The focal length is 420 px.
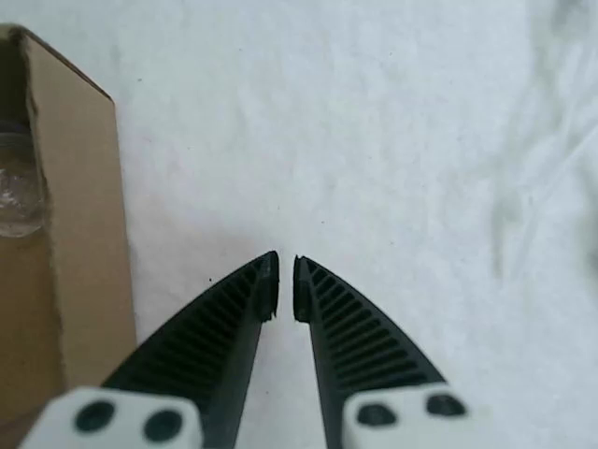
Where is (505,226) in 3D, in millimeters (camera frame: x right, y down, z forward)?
(76, 1, 161)

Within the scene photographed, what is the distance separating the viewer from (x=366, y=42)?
0.167 m

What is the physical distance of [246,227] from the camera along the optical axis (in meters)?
0.160

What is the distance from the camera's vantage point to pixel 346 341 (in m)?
0.100

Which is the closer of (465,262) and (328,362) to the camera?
(328,362)

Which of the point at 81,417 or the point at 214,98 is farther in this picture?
the point at 214,98

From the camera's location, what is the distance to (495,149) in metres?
0.164

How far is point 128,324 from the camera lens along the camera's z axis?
14.8 centimetres

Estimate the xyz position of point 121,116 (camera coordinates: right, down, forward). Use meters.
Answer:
(-0.072, -0.042, 0.164)

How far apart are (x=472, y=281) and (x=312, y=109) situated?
9.0cm

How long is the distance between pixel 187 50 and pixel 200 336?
0.388 feet

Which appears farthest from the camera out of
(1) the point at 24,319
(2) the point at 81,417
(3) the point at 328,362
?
(1) the point at 24,319

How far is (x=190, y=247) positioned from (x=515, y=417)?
0.445 ft

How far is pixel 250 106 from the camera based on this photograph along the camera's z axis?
0.540 feet

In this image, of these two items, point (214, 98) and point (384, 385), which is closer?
point (384, 385)

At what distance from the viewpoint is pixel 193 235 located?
16.0 cm

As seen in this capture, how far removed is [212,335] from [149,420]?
0.096 feet

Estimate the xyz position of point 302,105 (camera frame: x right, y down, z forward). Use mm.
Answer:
(-2, -47, 165)

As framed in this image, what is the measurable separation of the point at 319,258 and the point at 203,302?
2.28 inches

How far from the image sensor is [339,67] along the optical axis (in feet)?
0.545

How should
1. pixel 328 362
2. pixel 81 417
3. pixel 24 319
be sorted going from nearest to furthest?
pixel 81 417 < pixel 328 362 < pixel 24 319

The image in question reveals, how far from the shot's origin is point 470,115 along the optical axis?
0.165 m

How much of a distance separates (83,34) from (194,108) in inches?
2.13
